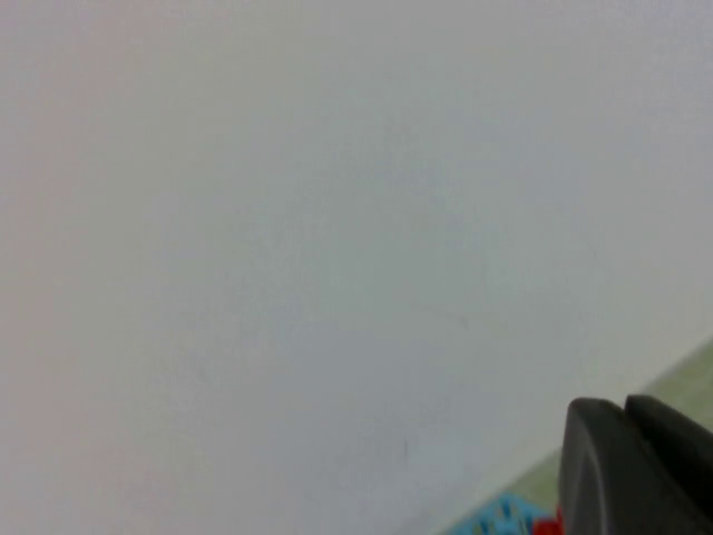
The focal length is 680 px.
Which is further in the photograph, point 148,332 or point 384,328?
point 384,328

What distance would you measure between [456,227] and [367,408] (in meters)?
0.194

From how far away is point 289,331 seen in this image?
58.3cm

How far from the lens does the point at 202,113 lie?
1.661 ft

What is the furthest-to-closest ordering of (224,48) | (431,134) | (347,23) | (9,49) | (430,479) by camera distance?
(430,479)
(431,134)
(347,23)
(224,48)
(9,49)

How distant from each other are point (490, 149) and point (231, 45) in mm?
276

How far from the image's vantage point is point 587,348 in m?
0.798

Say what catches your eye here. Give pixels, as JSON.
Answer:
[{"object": "rack", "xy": [501, 522]}]

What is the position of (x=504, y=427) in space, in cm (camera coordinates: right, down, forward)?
(16.0, 17.1, 74.9)

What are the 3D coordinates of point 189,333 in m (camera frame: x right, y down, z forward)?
(-0.134, 0.048, 0.537)

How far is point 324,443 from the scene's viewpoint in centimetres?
62.7

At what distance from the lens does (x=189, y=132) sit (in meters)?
0.505

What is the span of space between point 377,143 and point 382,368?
211 mm

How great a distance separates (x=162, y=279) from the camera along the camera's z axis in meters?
0.516

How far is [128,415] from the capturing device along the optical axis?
20.66 inches

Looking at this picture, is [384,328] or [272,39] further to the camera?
[384,328]

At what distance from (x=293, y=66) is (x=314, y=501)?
389 mm

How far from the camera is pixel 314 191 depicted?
1.866 feet
